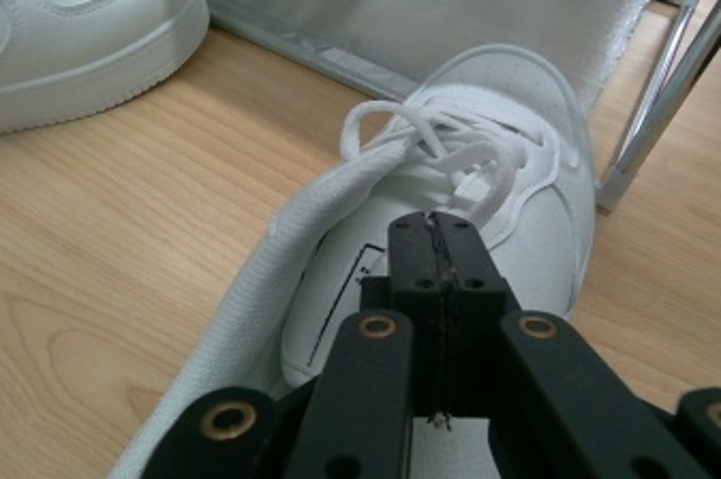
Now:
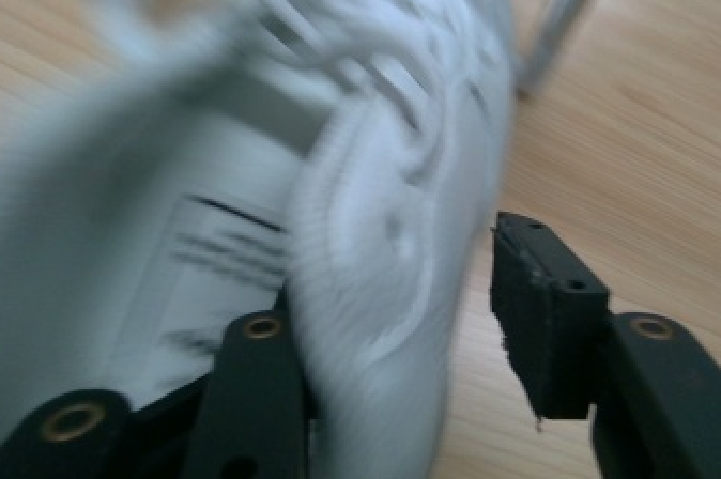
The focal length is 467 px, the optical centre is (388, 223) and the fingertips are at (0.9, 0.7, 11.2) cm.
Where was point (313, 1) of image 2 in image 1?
[448, 130]
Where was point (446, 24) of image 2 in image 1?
[539, 142]
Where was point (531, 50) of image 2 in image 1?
[611, 175]
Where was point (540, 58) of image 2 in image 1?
[620, 182]
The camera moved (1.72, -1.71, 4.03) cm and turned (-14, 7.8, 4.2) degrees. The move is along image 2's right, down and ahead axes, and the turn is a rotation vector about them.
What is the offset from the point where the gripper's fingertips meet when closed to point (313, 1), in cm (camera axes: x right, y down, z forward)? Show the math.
In image 1: (448, 130)
Lens distortion: small
With the camera's turn undone = (448, 130) rotated by (14, -7.8, -4.2) degrees = (374, 2)
Parallax in x = 374 - 313 = 61 px
Pixels from centre = 374 - 388 = -14 px
Depth = (focal length * move right - pixels from centre * move ahead) / parallax = (467 * 1.72 - (-14) * 4.03) / 61 = (803.24 - (-56.42)) / 61 = 859.66 / 61 = 14.1 cm
Right of the camera = (x - centre x) * depth / focal length = (313 - 388) * 14.1 / 467 = -2.3 cm
Down from the camera = (y - centre y) * depth / focal length = (1 - 223) * 14.1 / 467 = -6.7 cm
Offset = (right, down, depth) - fingertips = (-2.3, -6.7, 14.1) - (0.9, 0.7, 11.2) = (-3.2, -7.4, 2.9) cm
If I closed now, would that point be between the fingertips? no
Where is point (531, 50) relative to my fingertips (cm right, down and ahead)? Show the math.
In image 1: (611, 175)
Lens distortion: small
With the camera's turn undone = (611, 175) rotated by (14, -7.8, -4.2) degrees = (539, 46)
Parallax in x = 539 - 531 = 8 px, too small to triangulate
Depth ~ 19.5 cm
Right of the camera = (x - centre x) * depth / focal length = (531 - 388) * 19.5 / 467 = 6.0 cm
Down from the camera = (y - centre y) * depth / focal length = (50 - 223) * 19.5 / 467 = -7.2 cm
Offset = (right, down, depth) - fingertips = (6.0, -7.2, 19.5) - (0.9, 0.7, 11.2) = (5.1, -7.9, 8.3) cm
If I closed now, would that point be between the fingertips? no
